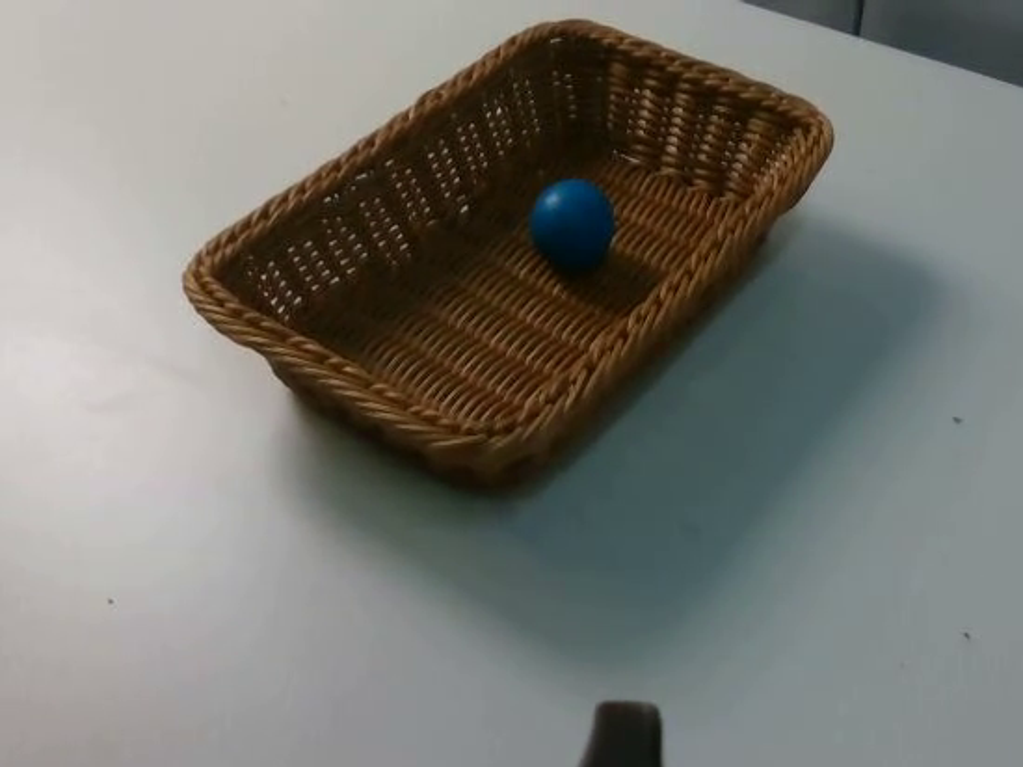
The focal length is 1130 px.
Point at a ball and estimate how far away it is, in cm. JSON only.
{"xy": [571, 222], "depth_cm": 56.0}
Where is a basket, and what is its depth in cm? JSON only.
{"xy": [391, 287], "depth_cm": 58.1}
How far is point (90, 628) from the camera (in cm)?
45.7
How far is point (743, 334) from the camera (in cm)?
57.3
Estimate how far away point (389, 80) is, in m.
0.73
